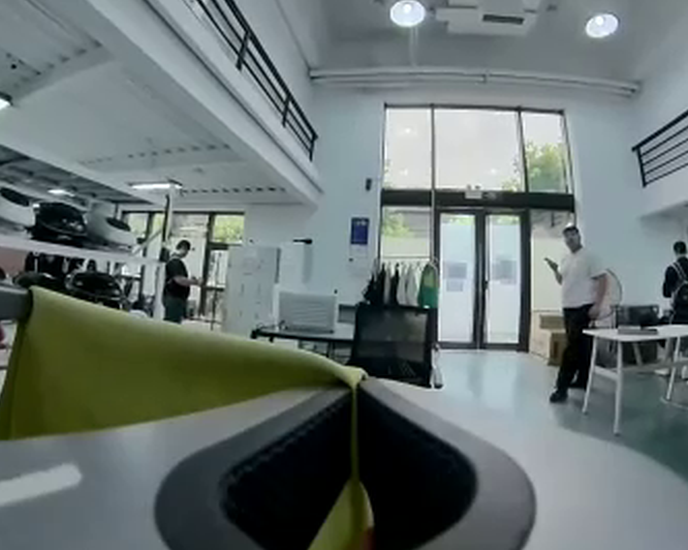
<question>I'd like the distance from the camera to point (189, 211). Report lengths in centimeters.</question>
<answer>582.3 cm</answer>
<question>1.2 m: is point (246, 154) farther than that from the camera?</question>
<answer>yes</answer>
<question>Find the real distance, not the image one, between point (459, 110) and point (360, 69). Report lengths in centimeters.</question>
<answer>193.9 cm</answer>
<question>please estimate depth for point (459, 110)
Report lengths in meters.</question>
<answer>4.920 m</answer>
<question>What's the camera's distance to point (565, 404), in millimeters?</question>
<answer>2543 mm</answer>
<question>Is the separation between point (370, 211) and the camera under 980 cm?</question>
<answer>yes</answer>
